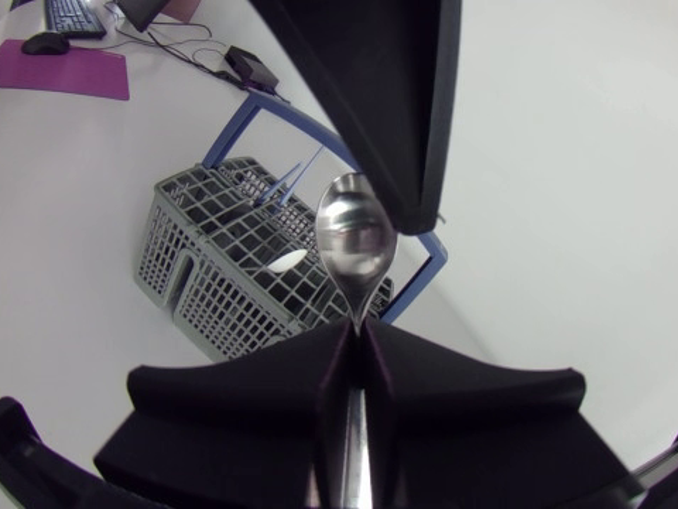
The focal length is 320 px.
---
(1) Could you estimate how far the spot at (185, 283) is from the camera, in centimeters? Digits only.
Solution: 27.0
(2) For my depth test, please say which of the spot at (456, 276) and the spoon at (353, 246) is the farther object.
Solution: spot at (456, 276)
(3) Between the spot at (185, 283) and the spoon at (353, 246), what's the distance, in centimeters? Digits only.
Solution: 22.6
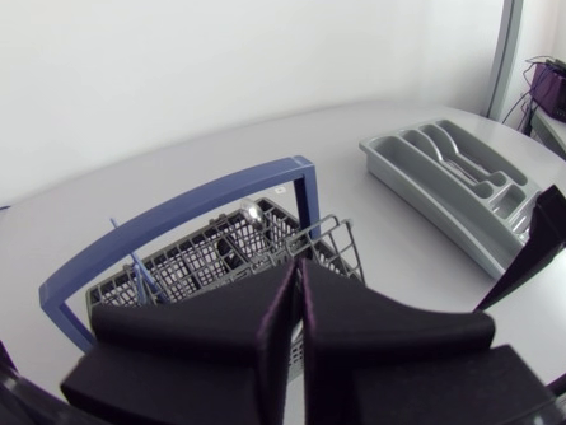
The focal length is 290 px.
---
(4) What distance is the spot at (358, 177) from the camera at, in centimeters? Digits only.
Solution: 52.3
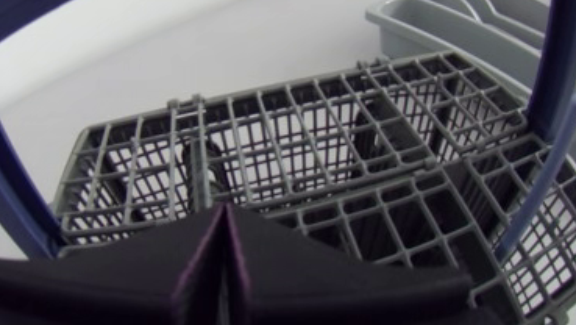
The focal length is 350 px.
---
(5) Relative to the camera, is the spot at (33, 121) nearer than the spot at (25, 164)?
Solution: no
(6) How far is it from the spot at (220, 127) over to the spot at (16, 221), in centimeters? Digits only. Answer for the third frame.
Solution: 9.3
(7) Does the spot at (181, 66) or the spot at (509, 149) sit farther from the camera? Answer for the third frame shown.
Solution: spot at (181, 66)
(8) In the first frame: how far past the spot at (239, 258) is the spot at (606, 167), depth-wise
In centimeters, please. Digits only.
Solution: 23.2
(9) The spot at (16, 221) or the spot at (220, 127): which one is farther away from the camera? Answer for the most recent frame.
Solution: spot at (220, 127)
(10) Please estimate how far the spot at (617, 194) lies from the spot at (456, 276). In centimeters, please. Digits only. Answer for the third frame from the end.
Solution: 41.4
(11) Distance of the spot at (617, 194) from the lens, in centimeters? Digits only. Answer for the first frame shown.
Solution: 46.2
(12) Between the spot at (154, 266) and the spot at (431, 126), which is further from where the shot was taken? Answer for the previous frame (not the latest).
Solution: spot at (431, 126)
